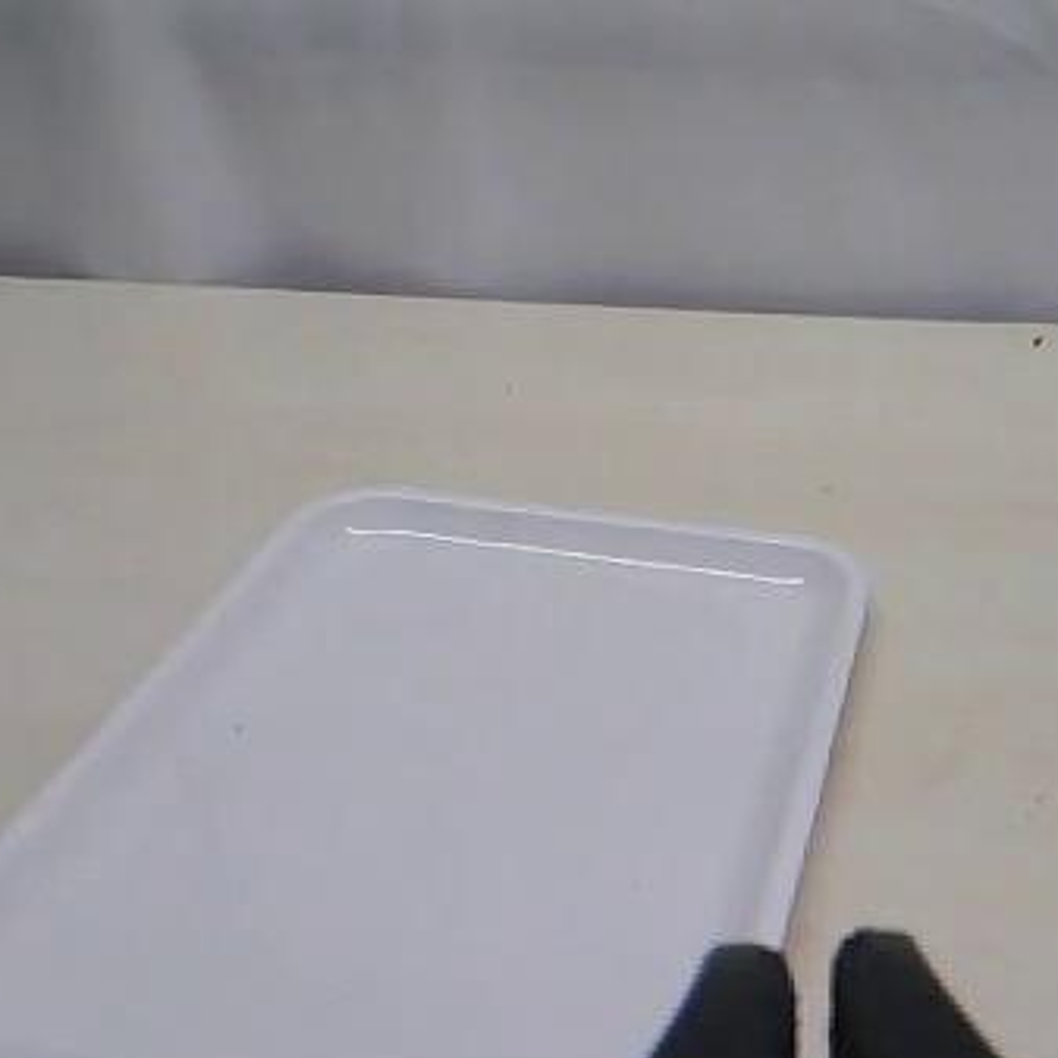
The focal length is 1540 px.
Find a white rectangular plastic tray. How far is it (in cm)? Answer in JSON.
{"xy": [394, 864], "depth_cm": 37.2}
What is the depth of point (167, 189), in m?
0.657
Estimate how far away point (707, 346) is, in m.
0.627
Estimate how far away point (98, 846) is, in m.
0.375
